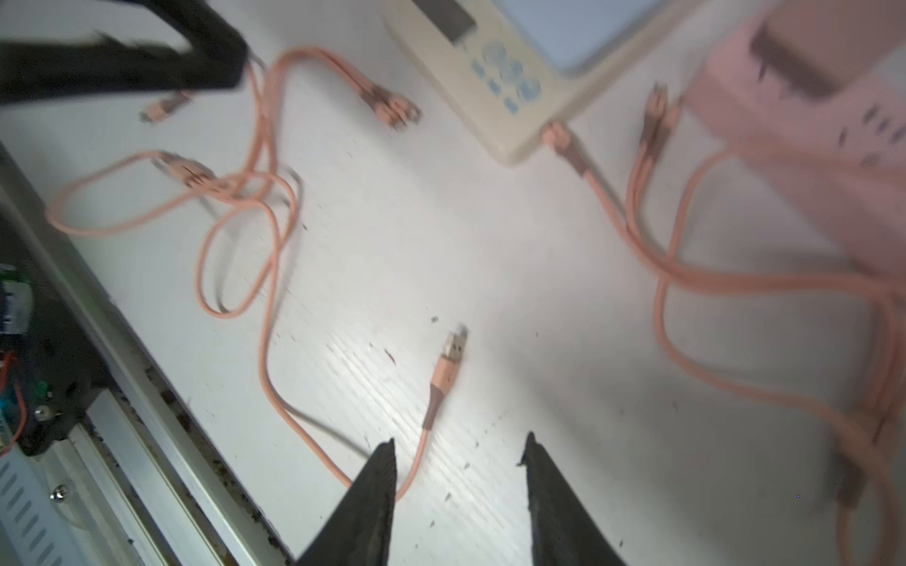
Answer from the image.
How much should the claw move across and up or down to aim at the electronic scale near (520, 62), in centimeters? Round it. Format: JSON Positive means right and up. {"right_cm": 3, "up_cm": 11}
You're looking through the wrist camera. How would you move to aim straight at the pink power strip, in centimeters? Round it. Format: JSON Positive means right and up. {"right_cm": 13, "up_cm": 9}
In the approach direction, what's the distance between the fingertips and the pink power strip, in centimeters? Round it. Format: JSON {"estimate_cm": 11}
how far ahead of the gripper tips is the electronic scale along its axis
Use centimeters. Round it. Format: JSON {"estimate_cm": 14}
